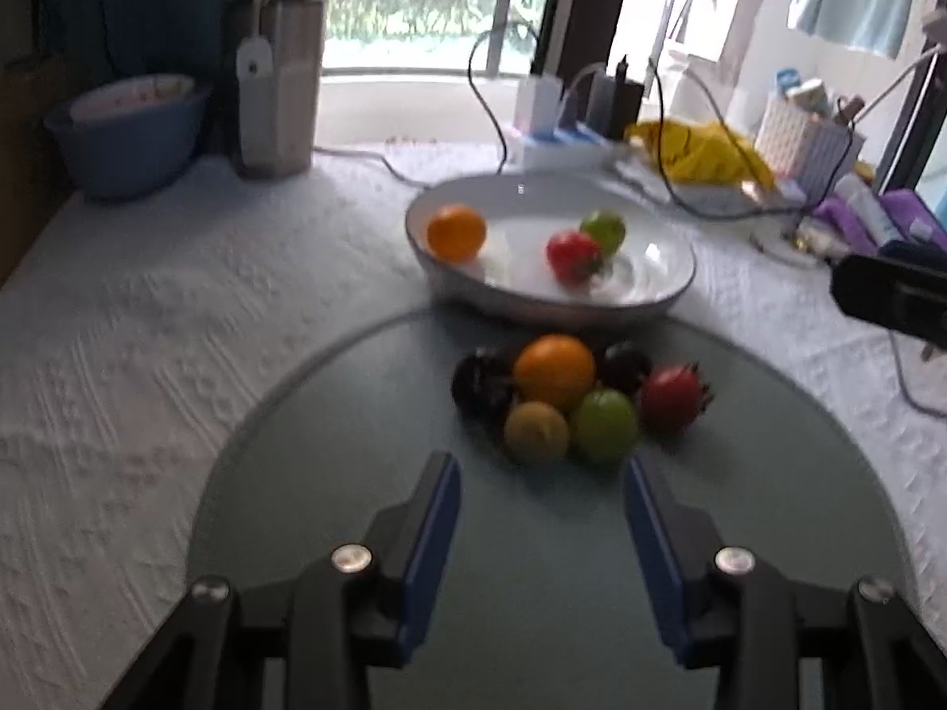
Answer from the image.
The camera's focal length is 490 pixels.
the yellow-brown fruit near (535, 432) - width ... 2.6 cm
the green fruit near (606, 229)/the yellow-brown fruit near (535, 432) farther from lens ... the green fruit
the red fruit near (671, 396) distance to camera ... 20.3 cm
